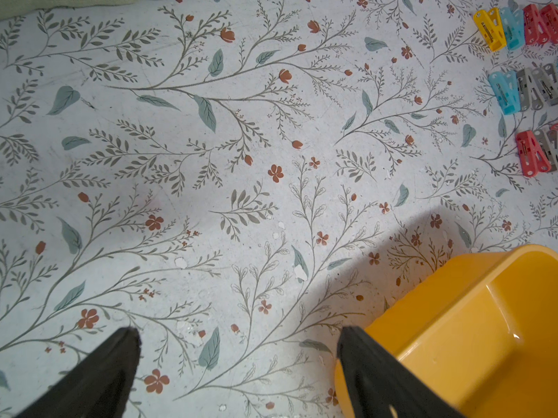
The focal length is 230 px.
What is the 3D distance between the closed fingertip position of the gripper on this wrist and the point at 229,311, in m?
0.136

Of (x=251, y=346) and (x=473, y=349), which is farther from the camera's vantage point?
(x=473, y=349)

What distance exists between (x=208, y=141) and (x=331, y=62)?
0.566ft

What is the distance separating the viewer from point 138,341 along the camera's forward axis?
9.0 cm

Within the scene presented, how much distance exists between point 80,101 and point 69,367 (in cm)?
21.8

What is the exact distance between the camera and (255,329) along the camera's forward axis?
0.737ft

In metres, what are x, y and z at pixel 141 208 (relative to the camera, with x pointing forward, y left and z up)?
(0.204, 0.129, 0.000)

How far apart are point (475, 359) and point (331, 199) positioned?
0.769ft

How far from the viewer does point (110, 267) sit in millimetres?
190

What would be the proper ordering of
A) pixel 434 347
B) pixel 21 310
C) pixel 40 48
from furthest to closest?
pixel 434 347 > pixel 40 48 > pixel 21 310

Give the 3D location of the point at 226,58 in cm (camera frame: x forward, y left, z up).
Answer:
(24.5, 5.8, 15.1)

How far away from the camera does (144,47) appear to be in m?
0.219

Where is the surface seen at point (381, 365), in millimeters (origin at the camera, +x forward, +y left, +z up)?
(75, -30, -44)

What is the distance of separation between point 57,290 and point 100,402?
0.563 ft

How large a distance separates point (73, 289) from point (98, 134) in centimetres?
13.1

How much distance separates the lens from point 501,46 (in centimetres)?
36.5

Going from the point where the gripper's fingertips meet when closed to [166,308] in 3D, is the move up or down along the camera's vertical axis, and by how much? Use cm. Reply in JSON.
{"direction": "down", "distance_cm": 3.5}

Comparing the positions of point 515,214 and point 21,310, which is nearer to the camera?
point 21,310

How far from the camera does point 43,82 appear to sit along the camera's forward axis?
7.37 inches

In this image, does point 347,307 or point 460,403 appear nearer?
point 347,307

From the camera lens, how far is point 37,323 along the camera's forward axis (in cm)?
16.9

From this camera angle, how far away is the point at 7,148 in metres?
0.174

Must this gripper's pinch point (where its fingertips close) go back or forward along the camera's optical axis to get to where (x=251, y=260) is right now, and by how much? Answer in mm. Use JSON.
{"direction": "forward", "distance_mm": 137}

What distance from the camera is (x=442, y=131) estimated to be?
32.8cm

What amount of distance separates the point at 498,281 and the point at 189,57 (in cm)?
42.2

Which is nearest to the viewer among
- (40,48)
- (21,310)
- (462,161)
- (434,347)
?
(21,310)

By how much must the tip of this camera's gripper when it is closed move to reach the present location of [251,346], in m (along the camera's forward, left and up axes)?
(0.126, 0.015, -0.072)
